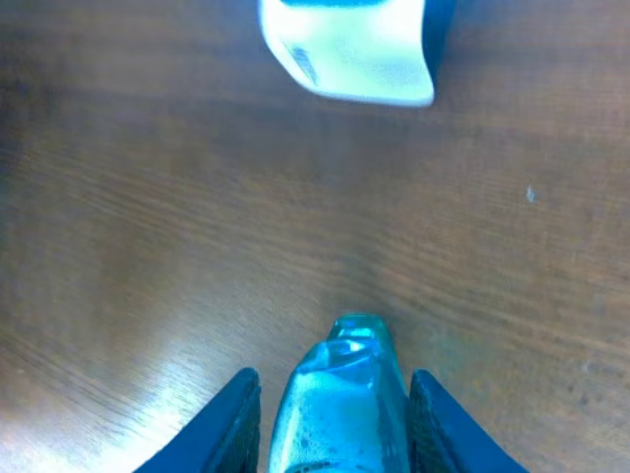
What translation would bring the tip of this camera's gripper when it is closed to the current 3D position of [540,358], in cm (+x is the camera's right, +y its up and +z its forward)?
(10.3, -2.3, 10.2)

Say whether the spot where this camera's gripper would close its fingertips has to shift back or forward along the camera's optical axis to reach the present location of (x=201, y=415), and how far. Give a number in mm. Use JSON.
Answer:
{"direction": "back", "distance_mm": 23}

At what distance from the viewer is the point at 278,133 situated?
0.940 feet

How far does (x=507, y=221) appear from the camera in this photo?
209 mm

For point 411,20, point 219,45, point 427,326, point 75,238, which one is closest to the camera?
point 411,20

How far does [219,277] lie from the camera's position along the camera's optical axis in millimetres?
302

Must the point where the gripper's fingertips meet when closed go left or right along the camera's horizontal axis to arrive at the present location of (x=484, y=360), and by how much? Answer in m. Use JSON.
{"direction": "right", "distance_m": 0.081}

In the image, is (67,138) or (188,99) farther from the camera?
(67,138)

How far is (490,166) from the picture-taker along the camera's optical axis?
216 mm

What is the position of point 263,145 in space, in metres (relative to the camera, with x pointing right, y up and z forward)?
(-0.035, 0.062, 0.292)

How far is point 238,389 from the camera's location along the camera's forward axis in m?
0.082

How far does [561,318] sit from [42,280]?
436 mm

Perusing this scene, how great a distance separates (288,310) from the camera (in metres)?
0.271

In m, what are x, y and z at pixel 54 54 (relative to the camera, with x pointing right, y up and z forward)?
(-0.266, 0.186, 0.442)

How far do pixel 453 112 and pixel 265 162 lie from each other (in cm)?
12.6

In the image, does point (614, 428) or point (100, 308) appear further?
point (100, 308)

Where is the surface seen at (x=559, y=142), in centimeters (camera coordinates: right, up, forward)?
(11.8, 4.5, 20.0)

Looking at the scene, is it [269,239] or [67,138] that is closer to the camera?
[269,239]

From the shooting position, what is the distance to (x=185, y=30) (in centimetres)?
34.3

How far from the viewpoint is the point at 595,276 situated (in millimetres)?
188

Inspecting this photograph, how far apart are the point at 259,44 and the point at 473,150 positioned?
173mm

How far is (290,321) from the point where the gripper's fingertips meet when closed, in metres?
0.177

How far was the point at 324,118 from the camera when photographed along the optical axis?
26.9 cm

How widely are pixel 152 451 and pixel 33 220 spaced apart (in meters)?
0.264

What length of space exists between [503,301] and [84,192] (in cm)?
36.3

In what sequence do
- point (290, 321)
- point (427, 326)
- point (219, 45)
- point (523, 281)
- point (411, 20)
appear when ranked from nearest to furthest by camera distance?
point (411, 20) → point (523, 281) → point (427, 326) → point (290, 321) → point (219, 45)

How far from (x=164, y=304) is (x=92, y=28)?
0.282m
